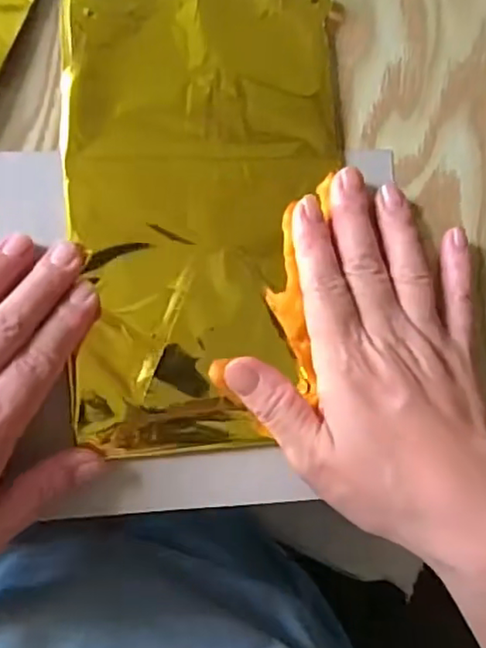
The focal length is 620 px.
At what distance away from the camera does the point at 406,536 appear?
0.251 m

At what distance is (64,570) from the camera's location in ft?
1.018

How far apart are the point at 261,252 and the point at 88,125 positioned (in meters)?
0.099

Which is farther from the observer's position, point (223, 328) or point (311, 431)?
point (223, 328)

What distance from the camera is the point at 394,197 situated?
301 mm

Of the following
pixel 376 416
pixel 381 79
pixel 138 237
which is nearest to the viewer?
pixel 376 416

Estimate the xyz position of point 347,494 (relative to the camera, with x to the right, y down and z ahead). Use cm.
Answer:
(4.2, 7.0, 25.6)

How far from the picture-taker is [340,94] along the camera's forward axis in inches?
12.17

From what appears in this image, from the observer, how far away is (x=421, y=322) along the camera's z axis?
28.0 cm

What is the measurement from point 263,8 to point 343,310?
153 millimetres

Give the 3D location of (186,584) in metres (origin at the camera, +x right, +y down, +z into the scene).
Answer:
(-0.032, 0.145, 0.342)

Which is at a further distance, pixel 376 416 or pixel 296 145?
pixel 296 145

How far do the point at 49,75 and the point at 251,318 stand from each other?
0.478ft

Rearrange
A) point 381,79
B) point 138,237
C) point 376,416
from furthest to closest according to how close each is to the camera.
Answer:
point 381,79, point 138,237, point 376,416

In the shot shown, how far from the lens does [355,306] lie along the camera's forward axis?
10.98 inches

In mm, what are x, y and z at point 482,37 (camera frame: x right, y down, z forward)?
(122, -146, 328)

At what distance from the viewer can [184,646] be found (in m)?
0.294

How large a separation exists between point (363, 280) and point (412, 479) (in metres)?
0.088

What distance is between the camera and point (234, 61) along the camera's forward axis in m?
0.298

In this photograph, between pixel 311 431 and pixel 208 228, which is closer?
pixel 311 431

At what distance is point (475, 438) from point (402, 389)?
0.034 m

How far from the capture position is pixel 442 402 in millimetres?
261

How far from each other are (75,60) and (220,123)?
73 millimetres
